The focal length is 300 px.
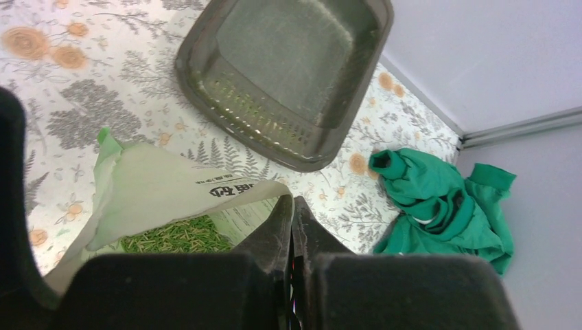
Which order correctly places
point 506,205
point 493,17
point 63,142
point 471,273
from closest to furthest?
1. point 471,273
2. point 63,142
3. point 493,17
4. point 506,205

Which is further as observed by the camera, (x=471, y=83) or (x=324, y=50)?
(x=471, y=83)

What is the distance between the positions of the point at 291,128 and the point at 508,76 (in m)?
0.47

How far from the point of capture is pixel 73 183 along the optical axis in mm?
339

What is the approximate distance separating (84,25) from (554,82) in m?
0.78

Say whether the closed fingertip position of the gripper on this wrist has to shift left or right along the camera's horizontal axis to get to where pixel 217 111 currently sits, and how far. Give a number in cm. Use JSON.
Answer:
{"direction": "left", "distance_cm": 9.4}

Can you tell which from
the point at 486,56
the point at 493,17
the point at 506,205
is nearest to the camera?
the point at 493,17

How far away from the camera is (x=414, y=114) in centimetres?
65.4

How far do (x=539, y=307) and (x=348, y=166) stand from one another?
1.274ft

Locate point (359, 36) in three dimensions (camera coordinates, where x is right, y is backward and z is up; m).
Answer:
(0.125, -0.557, 0.248)

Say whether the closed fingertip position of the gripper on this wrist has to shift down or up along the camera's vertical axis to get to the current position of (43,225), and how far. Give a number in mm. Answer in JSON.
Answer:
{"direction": "down", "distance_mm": 44}

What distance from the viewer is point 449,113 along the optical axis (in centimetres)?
70.8

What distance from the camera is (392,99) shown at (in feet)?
2.06

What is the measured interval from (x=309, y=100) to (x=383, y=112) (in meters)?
0.18

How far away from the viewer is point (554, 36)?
0.49 m

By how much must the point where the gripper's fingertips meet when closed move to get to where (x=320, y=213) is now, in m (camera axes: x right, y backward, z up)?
(0.045, -0.346, -0.057)

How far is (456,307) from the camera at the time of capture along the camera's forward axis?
3.0cm

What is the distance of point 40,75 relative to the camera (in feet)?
1.11

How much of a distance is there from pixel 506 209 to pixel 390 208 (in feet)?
0.83

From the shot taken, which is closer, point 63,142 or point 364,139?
point 63,142

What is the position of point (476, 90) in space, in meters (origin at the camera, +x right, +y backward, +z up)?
(0.392, -0.631, 0.167)

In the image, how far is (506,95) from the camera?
24.18 inches

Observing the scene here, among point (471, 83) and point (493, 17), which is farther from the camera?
point (471, 83)

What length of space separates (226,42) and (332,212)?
0.32 metres

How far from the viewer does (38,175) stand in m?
0.33

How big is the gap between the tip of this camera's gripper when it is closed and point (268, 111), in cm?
26.6

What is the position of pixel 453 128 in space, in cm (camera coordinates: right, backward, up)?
(38.9, -72.0, 9.6)
